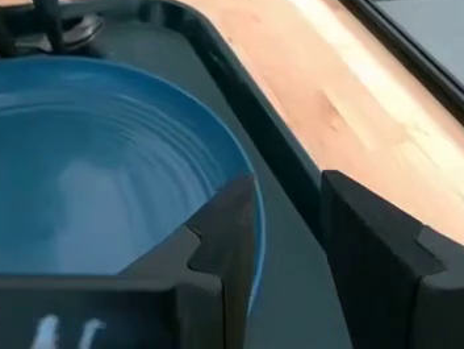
need to line the fingers up with the plate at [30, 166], which way, left or right?
=> Left
What is the forward (approach-axis) distance from the jaw tips to the plate? Round it. Say it as you would aloud.
=> Fourteen centimetres
